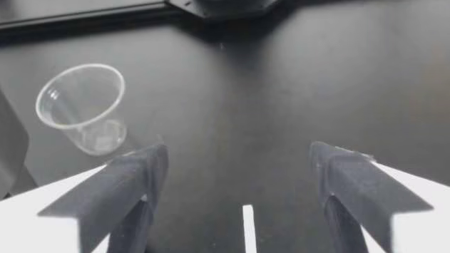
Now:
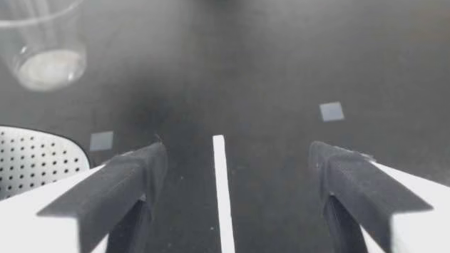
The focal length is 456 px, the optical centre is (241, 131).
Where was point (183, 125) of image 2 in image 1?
[215, 194]
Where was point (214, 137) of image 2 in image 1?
[243, 206]
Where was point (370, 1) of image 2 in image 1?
[385, 82]
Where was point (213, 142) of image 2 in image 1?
[243, 211]
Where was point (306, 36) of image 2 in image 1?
[327, 114]
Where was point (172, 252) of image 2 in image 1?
out of view
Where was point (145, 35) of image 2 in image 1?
[183, 111]
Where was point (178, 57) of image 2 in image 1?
[212, 131]
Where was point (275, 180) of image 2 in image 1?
[299, 248]
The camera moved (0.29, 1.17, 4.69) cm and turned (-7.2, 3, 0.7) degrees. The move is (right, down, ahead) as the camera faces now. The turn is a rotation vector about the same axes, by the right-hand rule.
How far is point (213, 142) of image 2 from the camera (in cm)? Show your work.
In image 1: (243, 211)
Lens distortion: small
With the camera's turn undone = (243, 211) rotated by (7.2, -3, -0.7) degrees = (220, 153)
Shift in y = 153 − 142 = 11 px
Pixels from centre = 153 − 131 = 22 px
Depth = (focal length × move down − pixels from centre × move ahead) / shift = (456 × 1.17 − 22 × 4.69) / 11 = (533.52 − 103.18) / 11 = 430.34 / 11 = 39.1 cm
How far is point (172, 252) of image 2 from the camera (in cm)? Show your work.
In image 1: out of view, so can't triangulate
Depth by eye ≈ 34.5 cm
